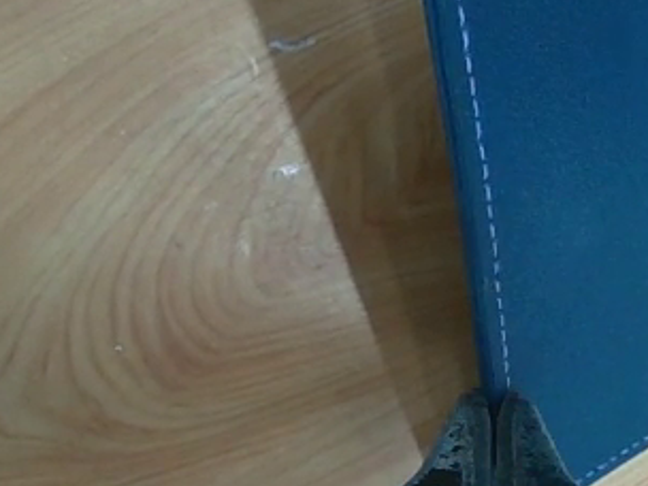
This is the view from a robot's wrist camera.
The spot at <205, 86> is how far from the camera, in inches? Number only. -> 5.5
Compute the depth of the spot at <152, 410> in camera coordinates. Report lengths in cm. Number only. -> 14.5
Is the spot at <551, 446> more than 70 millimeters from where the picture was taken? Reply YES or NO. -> YES
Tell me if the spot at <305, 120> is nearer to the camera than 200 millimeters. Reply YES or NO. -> YES
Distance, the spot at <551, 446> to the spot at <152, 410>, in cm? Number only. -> 6.2
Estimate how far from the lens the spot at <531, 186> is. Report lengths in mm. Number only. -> 139
